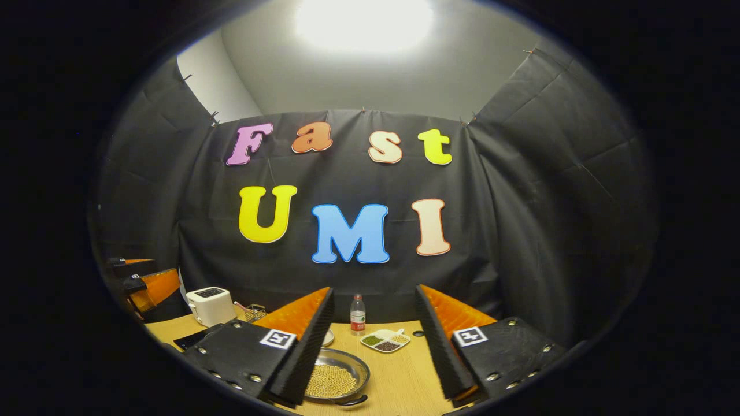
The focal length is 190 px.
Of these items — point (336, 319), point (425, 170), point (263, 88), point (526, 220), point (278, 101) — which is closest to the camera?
point (526, 220)

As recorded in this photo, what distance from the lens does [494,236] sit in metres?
0.708

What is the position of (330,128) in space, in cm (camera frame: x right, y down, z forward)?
(-24.9, -57.7, 100.4)

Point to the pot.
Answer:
[336, 376]

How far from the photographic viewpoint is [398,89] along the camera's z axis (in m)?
2.028

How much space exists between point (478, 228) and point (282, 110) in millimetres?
3317

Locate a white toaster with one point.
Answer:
(210, 306)

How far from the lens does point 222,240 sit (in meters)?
0.721

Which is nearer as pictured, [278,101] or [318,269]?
[318,269]

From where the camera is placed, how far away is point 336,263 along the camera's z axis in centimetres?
78.3

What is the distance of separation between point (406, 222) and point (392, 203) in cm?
11.9

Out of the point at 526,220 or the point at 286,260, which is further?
the point at 286,260

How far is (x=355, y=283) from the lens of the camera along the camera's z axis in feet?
2.495

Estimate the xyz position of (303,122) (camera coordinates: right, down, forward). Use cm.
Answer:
(-43.5, -64.8, 100.0)

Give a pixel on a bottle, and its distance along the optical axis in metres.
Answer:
[358,315], 0.606 metres

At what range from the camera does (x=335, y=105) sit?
2411mm

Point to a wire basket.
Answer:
[254,312]

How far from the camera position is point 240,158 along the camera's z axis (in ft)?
2.786

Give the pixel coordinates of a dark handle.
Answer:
(353,401)

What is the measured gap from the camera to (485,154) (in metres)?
0.832

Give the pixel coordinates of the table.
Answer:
[404,376]

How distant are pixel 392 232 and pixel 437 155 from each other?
56.7cm

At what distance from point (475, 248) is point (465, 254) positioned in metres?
0.059
